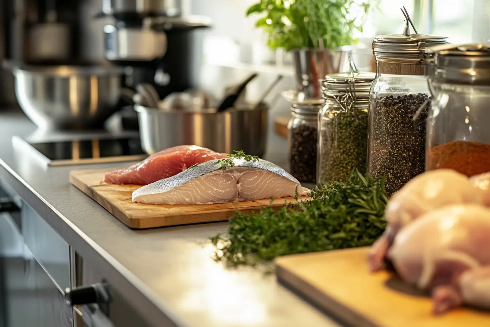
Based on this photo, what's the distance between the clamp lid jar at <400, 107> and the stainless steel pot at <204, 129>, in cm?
48.1cm
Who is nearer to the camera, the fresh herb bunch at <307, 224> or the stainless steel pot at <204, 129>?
The fresh herb bunch
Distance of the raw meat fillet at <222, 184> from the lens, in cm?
125.2cm
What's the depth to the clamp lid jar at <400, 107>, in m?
1.223m
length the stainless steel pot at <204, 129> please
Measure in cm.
20.8cm
